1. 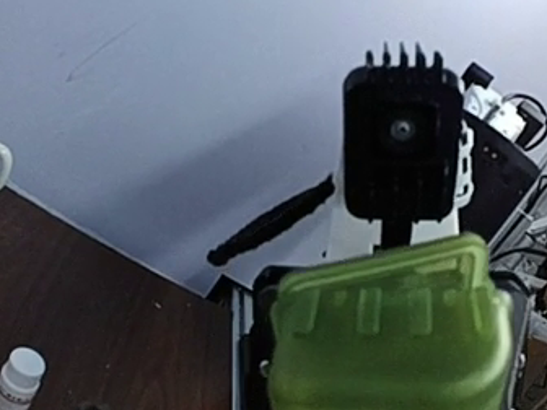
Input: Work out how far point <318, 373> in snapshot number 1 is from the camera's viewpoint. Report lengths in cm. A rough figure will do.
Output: around 8 cm
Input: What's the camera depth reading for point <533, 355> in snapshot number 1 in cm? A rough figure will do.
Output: around 89 cm
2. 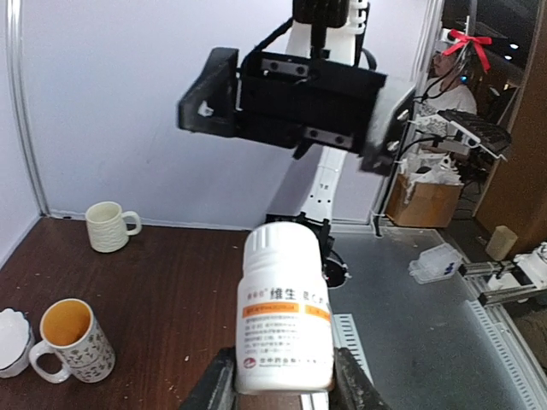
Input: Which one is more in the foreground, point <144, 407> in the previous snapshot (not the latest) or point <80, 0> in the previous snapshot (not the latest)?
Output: point <144, 407> in the previous snapshot (not the latest)
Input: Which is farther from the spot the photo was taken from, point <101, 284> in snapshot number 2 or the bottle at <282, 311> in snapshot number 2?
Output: point <101, 284> in snapshot number 2
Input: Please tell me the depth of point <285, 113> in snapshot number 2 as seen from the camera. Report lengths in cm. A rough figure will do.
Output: around 20 cm
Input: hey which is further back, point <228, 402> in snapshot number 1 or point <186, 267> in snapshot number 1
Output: point <186, 267> in snapshot number 1
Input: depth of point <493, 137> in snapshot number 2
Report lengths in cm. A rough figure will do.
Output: around 53 cm
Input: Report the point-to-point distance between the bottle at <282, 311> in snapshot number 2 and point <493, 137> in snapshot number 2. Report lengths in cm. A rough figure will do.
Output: around 70 cm
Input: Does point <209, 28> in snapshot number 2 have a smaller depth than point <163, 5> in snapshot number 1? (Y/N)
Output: Y
